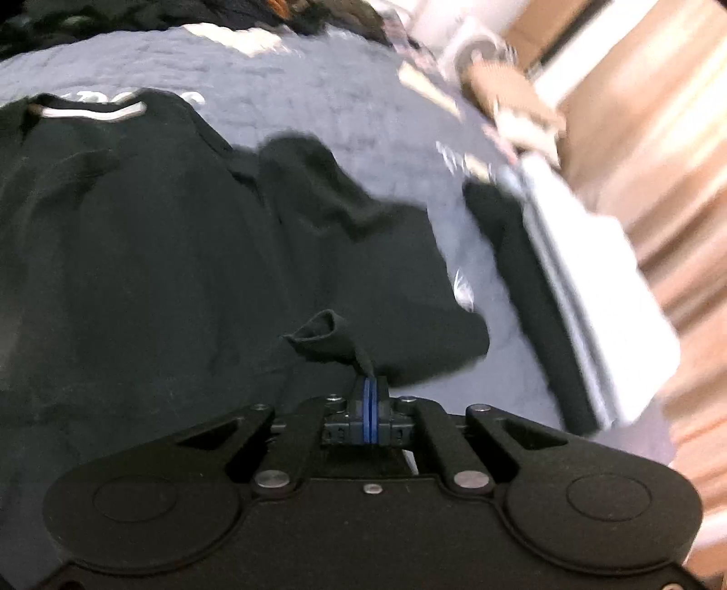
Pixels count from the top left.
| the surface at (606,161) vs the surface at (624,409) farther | the surface at (606,161) |
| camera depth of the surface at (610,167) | 102.1 centimetres |
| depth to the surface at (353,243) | 27.5 centimetres |
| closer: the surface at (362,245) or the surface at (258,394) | the surface at (258,394) |
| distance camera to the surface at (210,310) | 18.3 centimetres |
